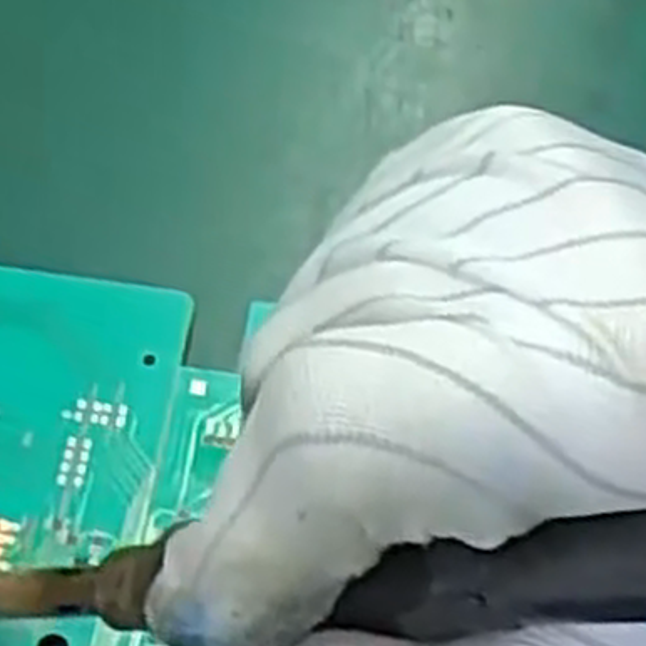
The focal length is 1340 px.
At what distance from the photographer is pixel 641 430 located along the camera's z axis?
0.155 metres

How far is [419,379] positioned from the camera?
0.502 ft

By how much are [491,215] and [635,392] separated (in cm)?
3.5

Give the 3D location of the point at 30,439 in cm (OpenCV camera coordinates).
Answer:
(-5.7, 2.2, 26.8)

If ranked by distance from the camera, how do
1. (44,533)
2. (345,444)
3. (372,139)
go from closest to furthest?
(345,444), (44,533), (372,139)

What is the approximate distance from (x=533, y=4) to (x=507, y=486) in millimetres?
209

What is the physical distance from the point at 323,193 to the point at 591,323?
0.518 feet

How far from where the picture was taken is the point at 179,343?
282 millimetres

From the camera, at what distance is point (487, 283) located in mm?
166

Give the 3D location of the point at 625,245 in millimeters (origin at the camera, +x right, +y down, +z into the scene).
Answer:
(38, -10, 166)

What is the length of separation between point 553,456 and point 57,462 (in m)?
0.136

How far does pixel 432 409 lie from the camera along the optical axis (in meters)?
0.152

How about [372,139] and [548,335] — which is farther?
[372,139]

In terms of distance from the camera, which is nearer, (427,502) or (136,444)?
(427,502)

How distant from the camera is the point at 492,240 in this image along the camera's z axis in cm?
17.2

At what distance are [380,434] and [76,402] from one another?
0.134 m

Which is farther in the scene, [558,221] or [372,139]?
[372,139]

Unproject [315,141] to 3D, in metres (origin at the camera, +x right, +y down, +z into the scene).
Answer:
(-0.002, -0.043, 0.316)

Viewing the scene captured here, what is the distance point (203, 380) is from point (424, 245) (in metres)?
0.107

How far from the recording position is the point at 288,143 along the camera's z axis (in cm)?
31.7

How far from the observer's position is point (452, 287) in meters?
0.168

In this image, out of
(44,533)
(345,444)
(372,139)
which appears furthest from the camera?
(372,139)

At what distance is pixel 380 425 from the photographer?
0.152 metres
